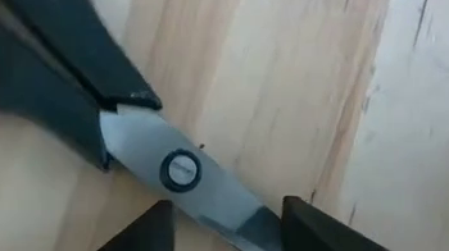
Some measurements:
Q1. From the wrist cam's point of view, where is the scissors relative to the gripper's aim, horizontally and vertically, in cm? Format: JSON Count right and up as positive.
A1. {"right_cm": -3.7, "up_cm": 3.3}

